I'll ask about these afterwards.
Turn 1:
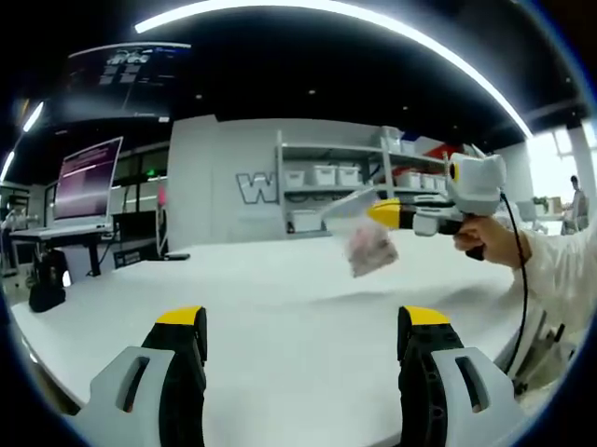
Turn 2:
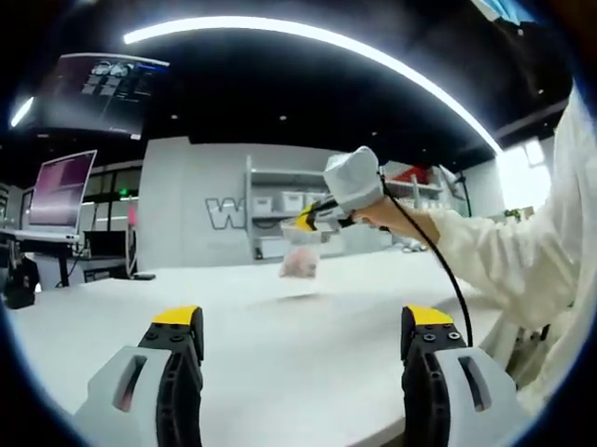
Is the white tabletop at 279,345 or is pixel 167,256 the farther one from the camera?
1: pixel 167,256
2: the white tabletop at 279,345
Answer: 1
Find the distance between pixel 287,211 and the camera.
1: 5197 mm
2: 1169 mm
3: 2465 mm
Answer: 3
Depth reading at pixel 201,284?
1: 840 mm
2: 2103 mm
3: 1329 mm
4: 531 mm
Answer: 4
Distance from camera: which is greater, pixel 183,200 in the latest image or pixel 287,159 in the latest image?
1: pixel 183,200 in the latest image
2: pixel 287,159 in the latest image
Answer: 2
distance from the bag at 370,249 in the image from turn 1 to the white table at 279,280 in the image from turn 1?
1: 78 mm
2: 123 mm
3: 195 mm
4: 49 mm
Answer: 3
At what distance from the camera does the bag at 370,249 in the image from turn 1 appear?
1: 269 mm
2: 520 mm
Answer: 1
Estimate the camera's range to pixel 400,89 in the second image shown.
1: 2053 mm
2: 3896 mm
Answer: 1
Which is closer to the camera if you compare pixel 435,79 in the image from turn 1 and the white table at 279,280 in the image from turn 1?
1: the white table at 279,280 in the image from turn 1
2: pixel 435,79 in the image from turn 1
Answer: 1
